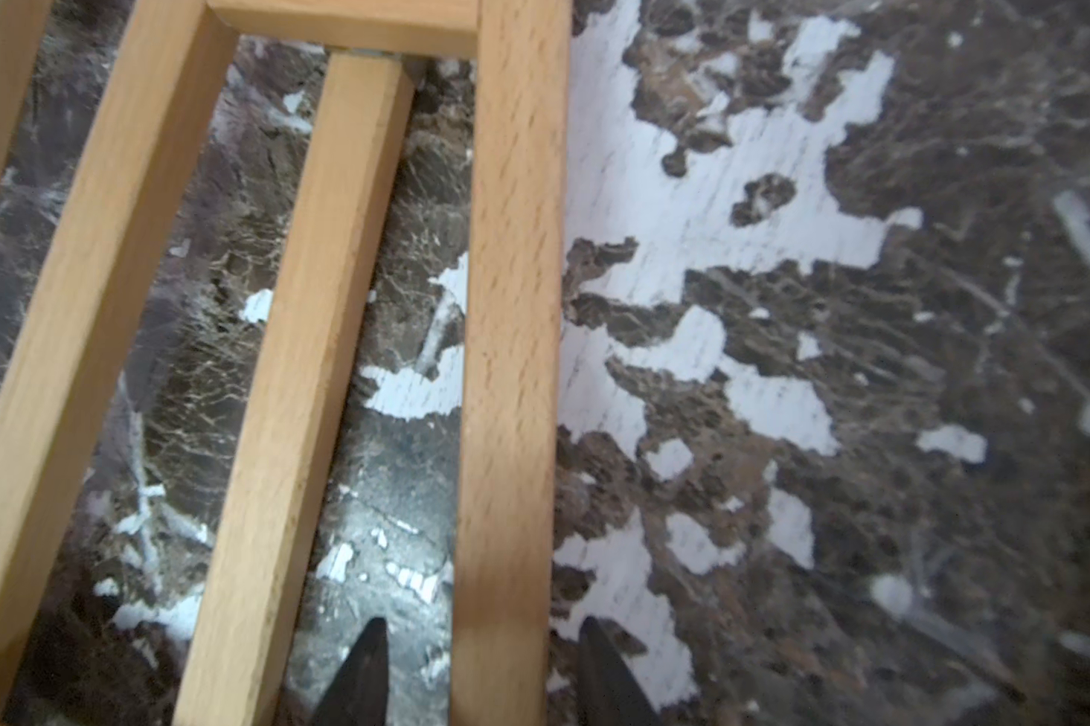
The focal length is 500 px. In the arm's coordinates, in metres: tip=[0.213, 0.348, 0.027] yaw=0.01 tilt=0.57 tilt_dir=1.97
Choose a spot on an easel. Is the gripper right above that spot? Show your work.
Easel: pixel (511, 248)
Spot straight below the gripper: (480, 593)
Error right in the image ≈ 0.007 m
Error up in the image ≈ 0.061 m
Image right, in the arm's axes = (cos(yaw), sin(yaw)) = (cos(0.01), sin(0.01)) = (1.000, 0.010)
Image up, in the arm's axes = (-sin(yaw), cos(yaw)) = (-0.010, 1.000)
Move = error right * image right + error up * image up = 0.007 * (1.000, 0.010) + 0.061 * (-0.010, 1.000) = (0.006, 0.061) m
New position = tip + move = (0.213, 0.348) + (0.006, 0.061) = (0.219, 0.409) m
Length of the move = sqrt(0.006^2 + 0.061^2) = 0.061 m
Lined up (within 0.02 m)? 0.061 >= 0.02, so no
